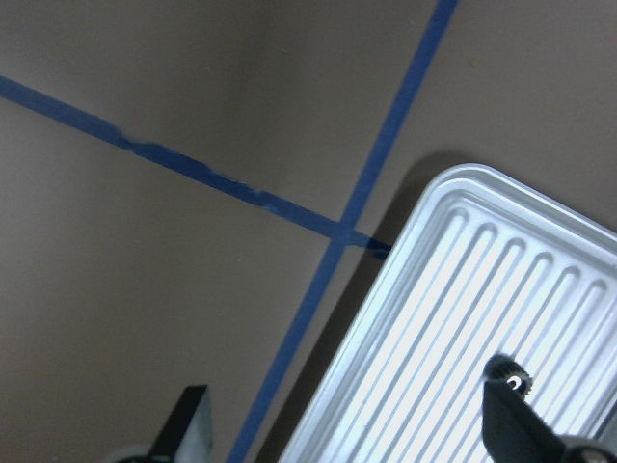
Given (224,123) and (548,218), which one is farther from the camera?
(548,218)

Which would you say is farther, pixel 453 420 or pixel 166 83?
pixel 453 420

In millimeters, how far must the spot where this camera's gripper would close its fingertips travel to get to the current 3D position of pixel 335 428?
126

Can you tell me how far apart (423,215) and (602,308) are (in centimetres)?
12.7

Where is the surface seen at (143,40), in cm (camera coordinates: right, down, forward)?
(-8.7, -9.5, 22.5)

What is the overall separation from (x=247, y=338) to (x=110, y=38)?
175mm

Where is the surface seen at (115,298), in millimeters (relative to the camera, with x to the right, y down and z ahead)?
(-111, 39, 248)

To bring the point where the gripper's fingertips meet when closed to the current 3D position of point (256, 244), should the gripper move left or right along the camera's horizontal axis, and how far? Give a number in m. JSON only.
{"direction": "left", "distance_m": 0.043}

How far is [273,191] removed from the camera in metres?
0.243

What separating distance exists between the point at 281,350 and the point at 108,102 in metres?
0.165

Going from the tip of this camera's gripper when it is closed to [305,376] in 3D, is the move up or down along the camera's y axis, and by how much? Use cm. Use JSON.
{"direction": "down", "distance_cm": 2.8}

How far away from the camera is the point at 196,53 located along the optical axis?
22.8 cm

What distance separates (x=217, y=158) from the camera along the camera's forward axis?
0.781 ft

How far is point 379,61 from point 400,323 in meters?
0.147

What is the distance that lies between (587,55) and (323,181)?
16.0 cm

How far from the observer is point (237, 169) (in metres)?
0.240

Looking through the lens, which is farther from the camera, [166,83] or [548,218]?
[548,218]

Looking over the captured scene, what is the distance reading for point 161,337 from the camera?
25.4 cm

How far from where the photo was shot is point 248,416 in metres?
0.266

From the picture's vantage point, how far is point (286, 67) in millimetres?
232

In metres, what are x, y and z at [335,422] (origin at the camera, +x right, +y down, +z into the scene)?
(0.013, 0.117, 0.269)

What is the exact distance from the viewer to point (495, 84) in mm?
241

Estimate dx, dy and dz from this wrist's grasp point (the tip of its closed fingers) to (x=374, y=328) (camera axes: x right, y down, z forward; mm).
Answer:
(24, -2, 101)

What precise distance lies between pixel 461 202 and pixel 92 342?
0.223 metres

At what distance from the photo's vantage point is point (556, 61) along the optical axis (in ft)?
0.792
